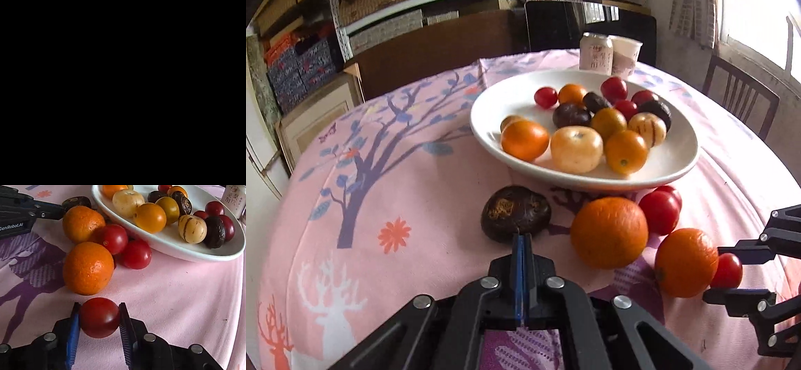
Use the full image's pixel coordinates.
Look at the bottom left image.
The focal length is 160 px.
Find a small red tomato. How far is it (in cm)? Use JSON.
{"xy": [100, 317], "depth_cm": 10.1}
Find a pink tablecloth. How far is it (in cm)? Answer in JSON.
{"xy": [177, 298], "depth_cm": 14.1}
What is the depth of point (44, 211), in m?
0.16
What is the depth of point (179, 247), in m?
0.13
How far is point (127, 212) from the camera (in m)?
0.19
